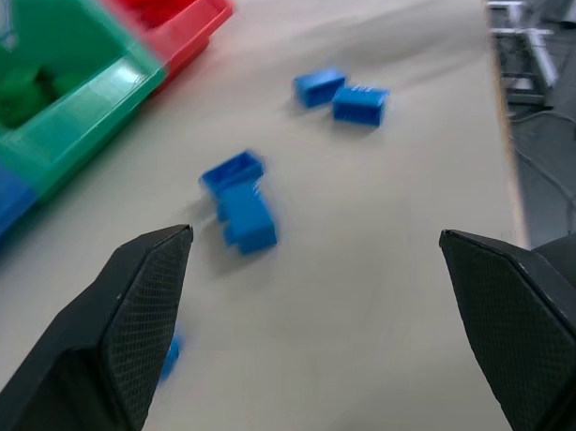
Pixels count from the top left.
(1) Please report the distance between the lens and the surface at (x=97, y=78).
Solution: About 22.0 centimetres.
(2) Please report the distance between the lens and the surface at (x=114, y=52).
Solution: About 24.4 centimetres.
(3) Please report the distance between the lens and the surface at (x=291, y=426).
Solution: About 11.2 centimetres.
(4) Please report the distance between the lens and the surface at (x=236, y=92).
Solution: About 27.4 centimetres.
(5) Please report the distance between the lens and the surface at (x=395, y=51).
Solution: About 29.1 centimetres.
(6) Please report the distance between the lens and the surface at (x=518, y=252).
Solution: About 7.6 centimetres.
(7) Work out how far the surface at (x=291, y=426) is from the surface at (x=518, y=252).
Solution: About 8.2 centimetres.
(8) How far away does the surface at (x=235, y=423) sit from the point where this was shot?
Solution: About 11.5 centimetres.
